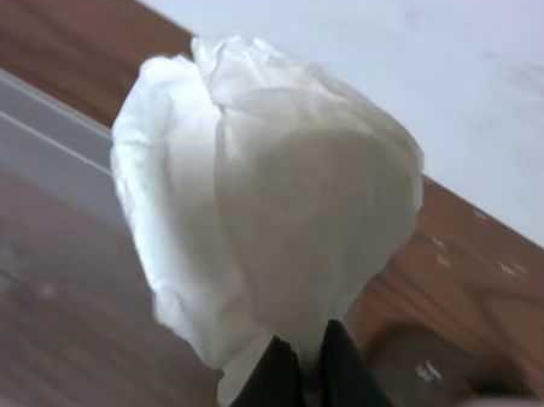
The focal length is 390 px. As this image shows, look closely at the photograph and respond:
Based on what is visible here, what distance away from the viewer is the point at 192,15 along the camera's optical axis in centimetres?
38.2

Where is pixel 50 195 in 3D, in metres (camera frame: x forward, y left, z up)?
(0.289, 0.154, 0.006)

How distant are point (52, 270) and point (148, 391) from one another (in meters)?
0.10

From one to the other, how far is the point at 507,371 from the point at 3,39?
0.51 meters

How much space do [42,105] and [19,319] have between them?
0.17 m

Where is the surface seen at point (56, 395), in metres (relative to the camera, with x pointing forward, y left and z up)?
(0.235, 0.122, -0.110)

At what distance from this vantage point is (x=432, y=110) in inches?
13.30

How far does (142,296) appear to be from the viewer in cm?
27.3

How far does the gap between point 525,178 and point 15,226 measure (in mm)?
413

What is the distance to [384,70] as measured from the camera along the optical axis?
0.33 meters

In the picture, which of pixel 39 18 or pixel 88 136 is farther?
pixel 39 18

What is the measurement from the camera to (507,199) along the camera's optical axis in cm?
36.9

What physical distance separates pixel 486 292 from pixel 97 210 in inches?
13.51

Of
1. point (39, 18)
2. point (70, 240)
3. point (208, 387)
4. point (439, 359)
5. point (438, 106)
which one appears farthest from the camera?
point (39, 18)

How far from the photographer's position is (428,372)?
0.30 meters

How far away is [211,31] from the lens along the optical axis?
15.15 inches

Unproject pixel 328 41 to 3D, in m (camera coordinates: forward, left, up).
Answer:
(0.337, -0.050, 0.141)

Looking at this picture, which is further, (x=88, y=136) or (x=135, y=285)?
(x=88, y=136)

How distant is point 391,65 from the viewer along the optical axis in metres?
0.33

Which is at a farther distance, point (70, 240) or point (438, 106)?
point (438, 106)

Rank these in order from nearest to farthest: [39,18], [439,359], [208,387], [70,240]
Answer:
[208,387] < [70,240] < [439,359] < [39,18]

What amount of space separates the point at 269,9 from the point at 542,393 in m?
0.41

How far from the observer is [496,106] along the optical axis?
0.31 m
